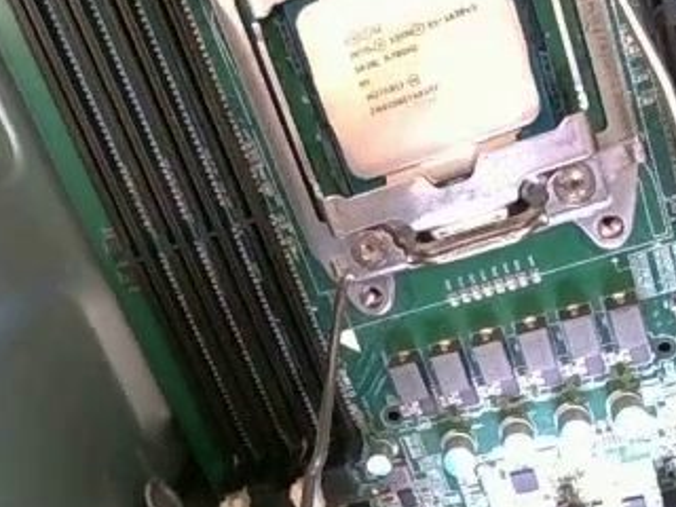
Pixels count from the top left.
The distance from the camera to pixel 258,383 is 8.3 in.
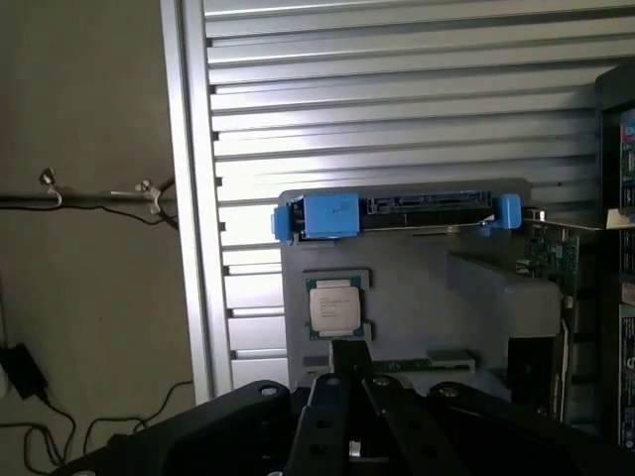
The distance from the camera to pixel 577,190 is 13.2 in.
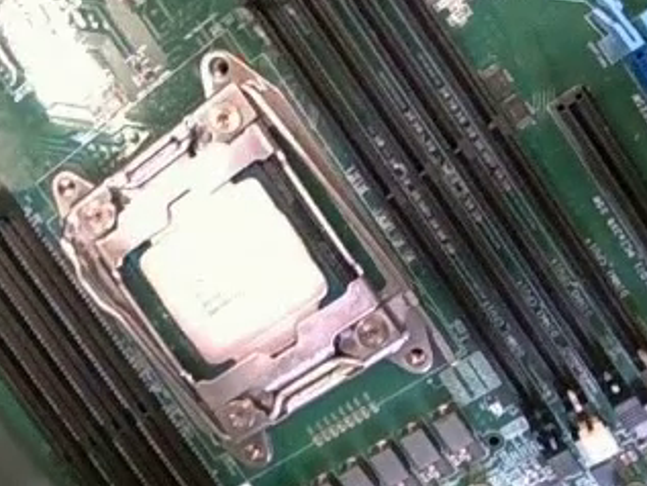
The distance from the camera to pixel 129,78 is 8.8 in.
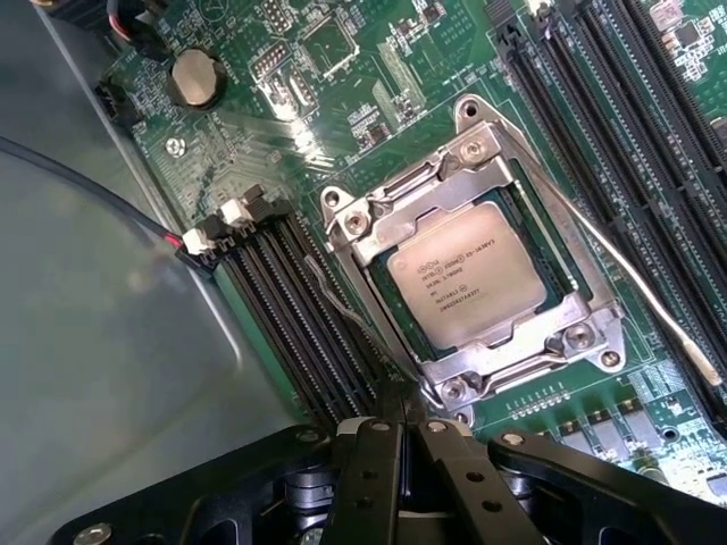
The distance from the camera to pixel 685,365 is 5.5 in.
